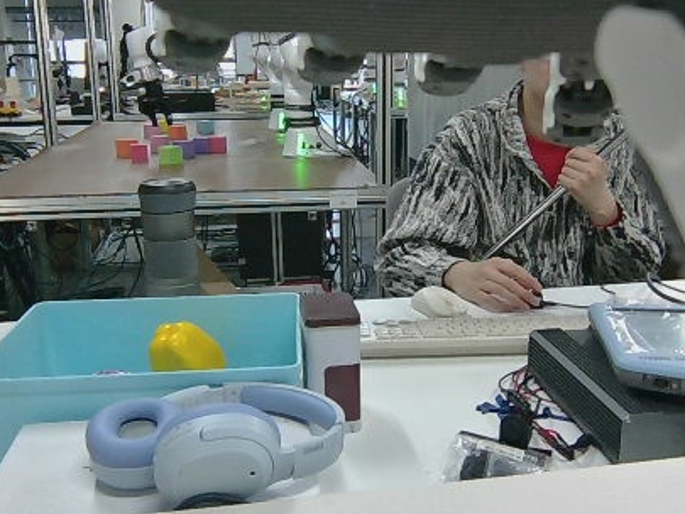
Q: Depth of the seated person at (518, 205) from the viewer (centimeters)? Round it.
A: Maybe 153 cm.
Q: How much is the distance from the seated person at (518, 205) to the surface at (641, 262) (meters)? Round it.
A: roughly 0.26 m
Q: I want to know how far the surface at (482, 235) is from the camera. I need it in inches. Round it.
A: Its depth is about 60 in.
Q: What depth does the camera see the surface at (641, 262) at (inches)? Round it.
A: Looks like 59 in.
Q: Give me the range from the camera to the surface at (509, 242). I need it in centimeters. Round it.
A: It's about 153 cm away.
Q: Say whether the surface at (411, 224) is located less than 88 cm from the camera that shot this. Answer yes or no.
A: no
